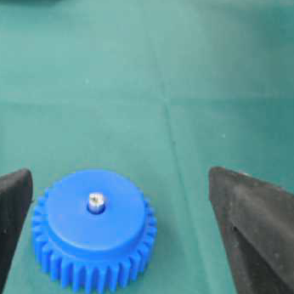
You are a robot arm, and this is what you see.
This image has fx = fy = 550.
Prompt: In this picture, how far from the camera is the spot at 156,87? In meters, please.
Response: 0.535 meters

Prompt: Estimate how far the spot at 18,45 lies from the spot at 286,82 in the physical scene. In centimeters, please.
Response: 27.3 centimeters

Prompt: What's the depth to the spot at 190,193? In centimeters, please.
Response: 45.0 centimeters

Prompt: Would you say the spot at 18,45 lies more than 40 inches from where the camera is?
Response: No

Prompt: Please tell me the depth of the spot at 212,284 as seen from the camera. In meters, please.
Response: 0.394 meters

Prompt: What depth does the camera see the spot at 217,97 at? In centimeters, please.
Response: 53.1 centimeters

